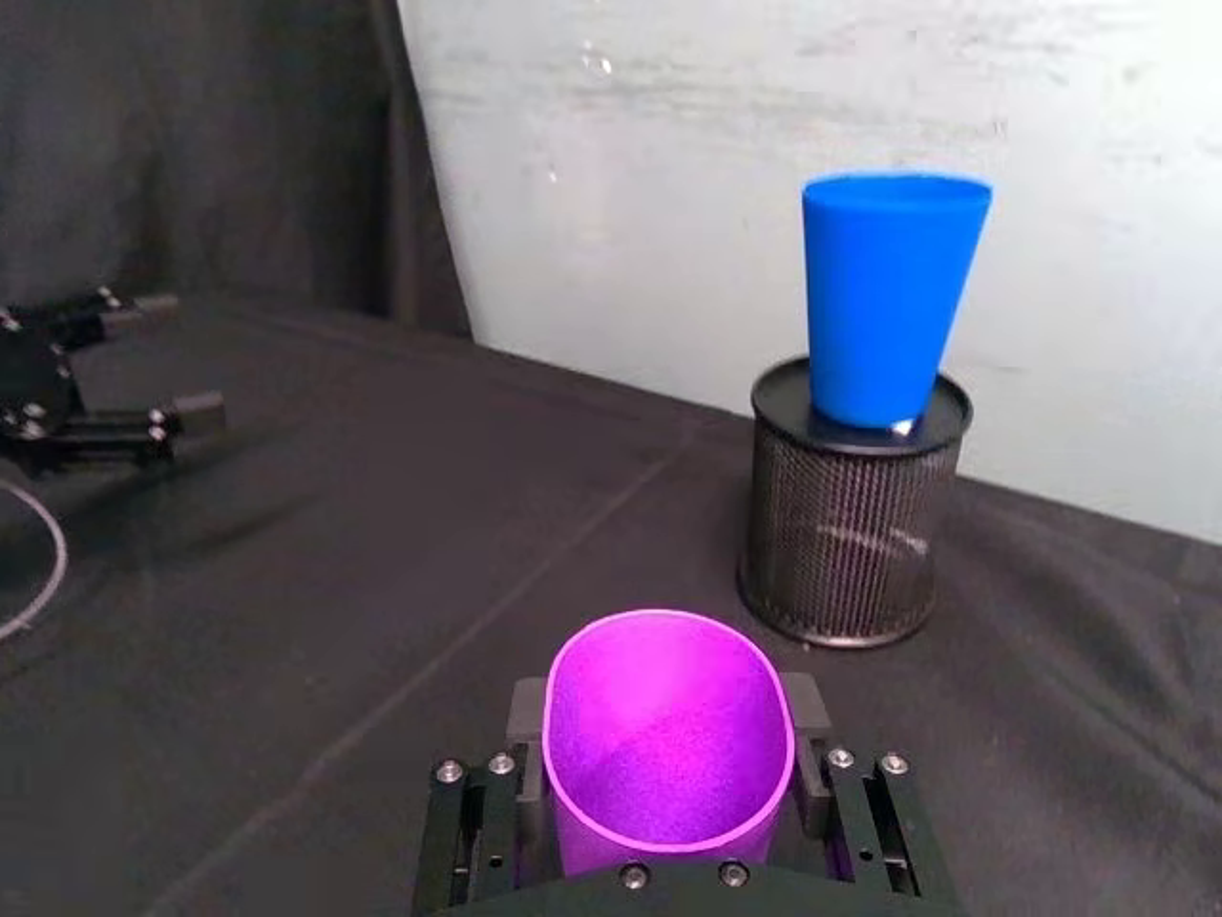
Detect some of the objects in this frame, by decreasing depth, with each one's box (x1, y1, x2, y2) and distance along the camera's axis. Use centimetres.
black mesh container: [739, 359, 972, 648], 28.2 cm
blue cup: [804, 174, 991, 428], 24.0 cm

